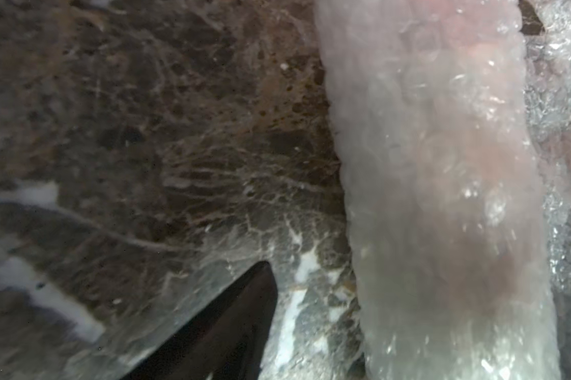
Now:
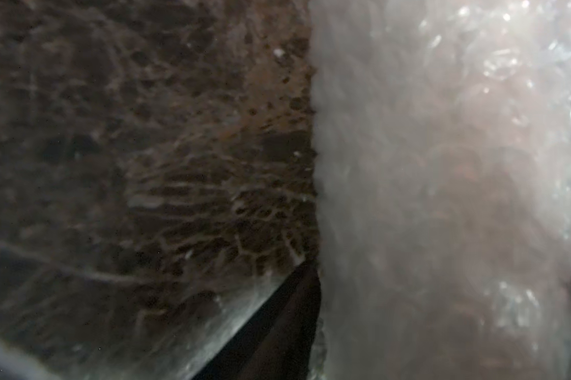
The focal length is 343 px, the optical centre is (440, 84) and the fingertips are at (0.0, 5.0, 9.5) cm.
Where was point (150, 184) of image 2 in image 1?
[180, 169]
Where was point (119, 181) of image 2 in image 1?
[157, 165]
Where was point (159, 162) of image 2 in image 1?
[188, 151]
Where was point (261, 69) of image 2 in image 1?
[270, 79]
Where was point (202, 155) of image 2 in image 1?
[221, 147]
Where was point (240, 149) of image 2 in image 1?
[252, 143]
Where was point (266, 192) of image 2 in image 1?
[271, 179]
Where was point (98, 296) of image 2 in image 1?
[136, 259]
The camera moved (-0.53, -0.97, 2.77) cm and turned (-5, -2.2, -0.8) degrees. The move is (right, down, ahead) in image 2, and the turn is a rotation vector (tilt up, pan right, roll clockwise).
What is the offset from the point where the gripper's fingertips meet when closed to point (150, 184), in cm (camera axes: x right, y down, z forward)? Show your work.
Match in image 1: (180, 169)
Lens distortion: small
Without the rotation = (180, 169) rotated by (5, 2.2, 0.8) degrees = (203, 133)
Shift in x = 203 - 150 = 53 px
Pixels from centre = 203 - 440 = -237 px
Depth = (focal length * move right - pixels from centre * move ahead) / shift = (343 * (-0.53) - (-237) * 2.77) / 53 = (-181.79 - (-656.49)) / 53 = 474.7 / 53 = 9.0 cm
Right of the camera = (x - centre x) * depth / focal length = (150 - 440) * 9.0 / 343 = -7.6 cm
Down from the camera = (y - centre y) * depth / focal length = (184 - 84) * 9.0 / 343 = 2.6 cm
Offset = (right, down, depth) - fingertips = (-7.6, 2.6, 9.0) - (0.0, 5.0, 9.5) = (-7.6, -2.4, -0.5) cm
Between the fingers? no
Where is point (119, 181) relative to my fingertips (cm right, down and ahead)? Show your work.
Match in image 1: (157, 165)
Lens distortion: small
Without the rotation = (157, 165) rotated by (5, 2.2, 0.8) degrees = (182, 128)
Shift in x = 182 - 119 = 63 px
Pixels from centre = 182 - 440 = -258 px
Depth = (focal length * move right - pixels from centre * move ahead) / shift = (343 * (-0.53) - (-258) * 2.77) / 63 = (-181.79 - (-714.66)) / 63 = 532.87 / 63 = 8.5 cm
Right of the camera = (x - centre x) * depth / focal length = (119 - 440) * 8.5 / 343 = -8.0 cm
Down from the camera = (y - centre y) * depth / focal length = (181 - 84) * 8.5 / 343 = 2.4 cm
Offset = (right, down, depth) - fingertips = (-8.0, 2.4, 8.5) - (0.0, 5.0, 9.5) = (-8.0, -2.6, -1.0) cm
Between the fingers? no
